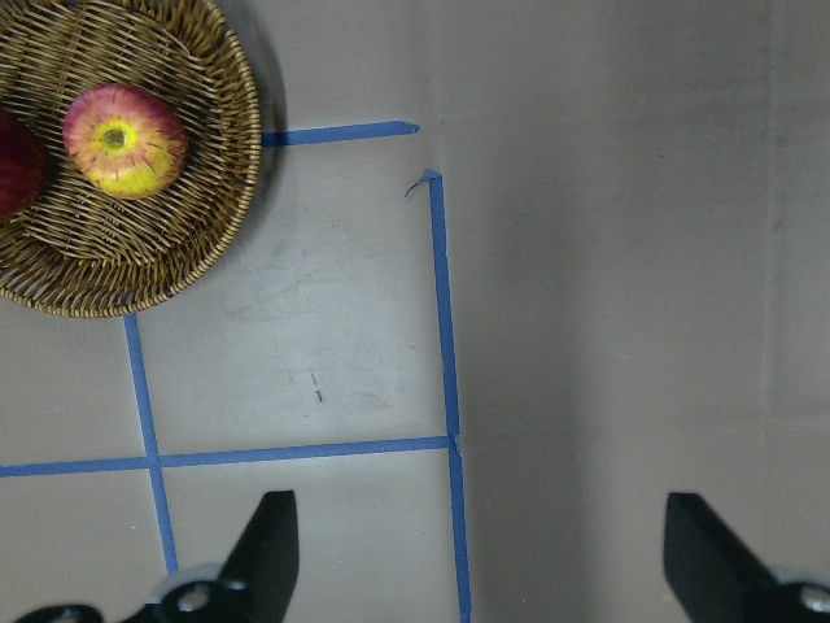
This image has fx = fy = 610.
1. How broad is the streaky apple at (125, 139)?
0.065 m.
